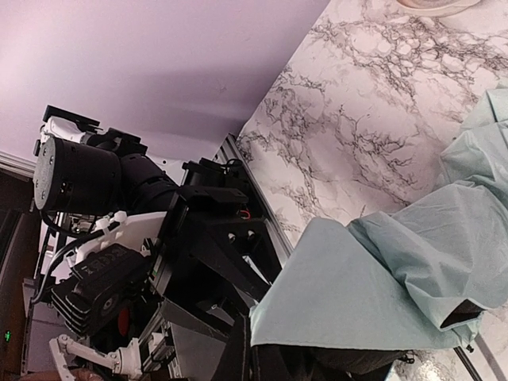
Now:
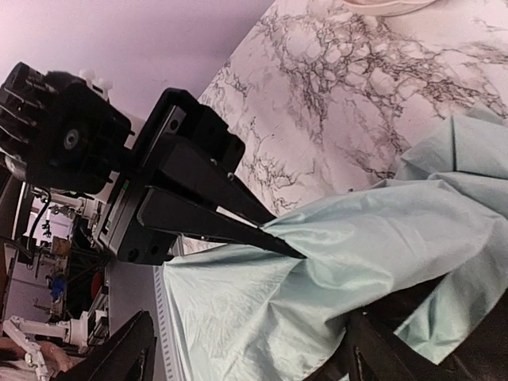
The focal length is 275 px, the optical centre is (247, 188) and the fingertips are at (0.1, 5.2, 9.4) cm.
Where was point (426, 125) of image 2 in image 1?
[493, 86]
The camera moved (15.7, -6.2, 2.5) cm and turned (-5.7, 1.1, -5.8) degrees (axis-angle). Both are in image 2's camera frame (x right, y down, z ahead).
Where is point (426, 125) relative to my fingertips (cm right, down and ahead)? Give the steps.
Same point in image 1: (493, 86)
Lens distortion: too large to triangulate
Depth by eye ~ 19.1 cm
Right of the camera ~ 14.9 cm
Down from the camera ~ -5.3 cm
From the fingertips = (right, down, depth) - fingertips = (14.9, -5.3, 19.1) - (0.1, 5.2, 9.4) = (14.8, -10.5, 9.7) cm
Between the fingers? no
